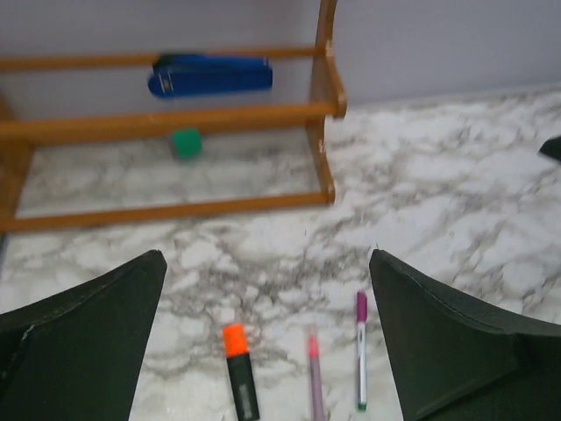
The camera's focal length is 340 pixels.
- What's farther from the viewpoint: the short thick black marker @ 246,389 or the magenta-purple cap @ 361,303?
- the magenta-purple cap
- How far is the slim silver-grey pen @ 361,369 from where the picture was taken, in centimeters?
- 40.9 centimeters
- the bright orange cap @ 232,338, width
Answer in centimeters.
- 2.6 centimeters
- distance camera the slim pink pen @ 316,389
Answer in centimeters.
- 39.3 centimeters
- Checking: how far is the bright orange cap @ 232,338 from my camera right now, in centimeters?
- 41.1 centimeters
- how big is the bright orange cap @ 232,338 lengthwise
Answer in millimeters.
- 37 millimeters
